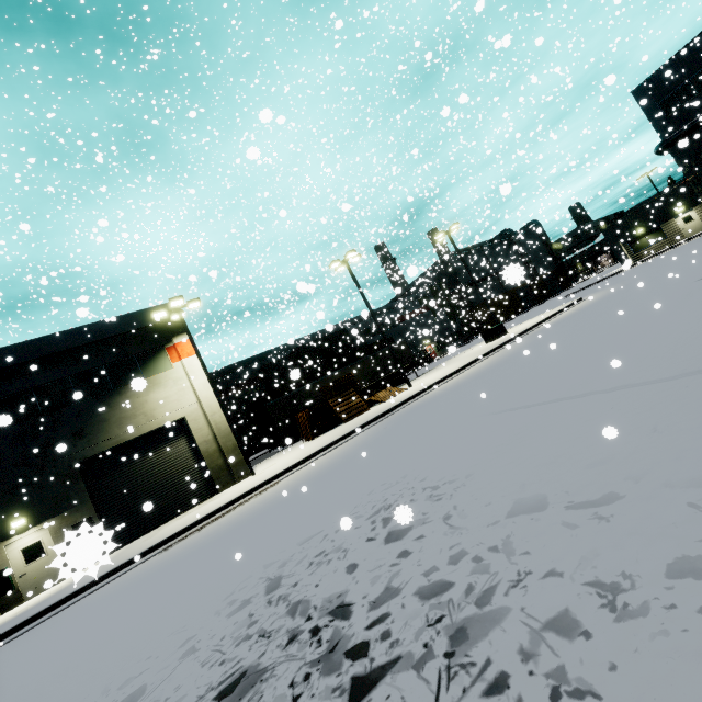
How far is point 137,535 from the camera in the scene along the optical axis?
55.8 ft

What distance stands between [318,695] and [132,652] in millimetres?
4140

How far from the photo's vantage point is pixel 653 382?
517cm

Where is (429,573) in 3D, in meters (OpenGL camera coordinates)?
(0.75, -2.13, -3.37)

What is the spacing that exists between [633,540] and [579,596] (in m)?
0.64

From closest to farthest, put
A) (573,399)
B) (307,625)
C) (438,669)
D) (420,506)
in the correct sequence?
(438,669) → (307,625) → (420,506) → (573,399)

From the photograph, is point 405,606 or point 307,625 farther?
point 307,625

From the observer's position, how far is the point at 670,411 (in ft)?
13.4

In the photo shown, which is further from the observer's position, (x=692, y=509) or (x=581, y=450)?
(x=581, y=450)

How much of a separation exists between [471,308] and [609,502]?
64.0 m

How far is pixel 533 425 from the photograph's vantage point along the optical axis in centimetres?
589

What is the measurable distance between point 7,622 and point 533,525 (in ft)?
54.6

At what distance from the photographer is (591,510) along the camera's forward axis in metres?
3.09

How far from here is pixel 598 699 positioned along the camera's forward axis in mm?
1728

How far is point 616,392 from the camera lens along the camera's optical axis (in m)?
5.49

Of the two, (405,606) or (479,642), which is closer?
(479,642)

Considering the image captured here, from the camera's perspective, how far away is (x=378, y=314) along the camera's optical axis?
5356 cm

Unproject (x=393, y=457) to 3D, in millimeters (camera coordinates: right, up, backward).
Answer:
(1013, -2566, -8422)

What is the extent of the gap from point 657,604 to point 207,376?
18842 mm

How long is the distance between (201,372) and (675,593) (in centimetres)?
2070

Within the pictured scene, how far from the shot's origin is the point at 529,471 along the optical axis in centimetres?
436

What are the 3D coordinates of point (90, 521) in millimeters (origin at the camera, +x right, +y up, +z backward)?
(-11945, -7821, -16094)

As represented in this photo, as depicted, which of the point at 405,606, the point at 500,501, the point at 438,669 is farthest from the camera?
the point at 500,501
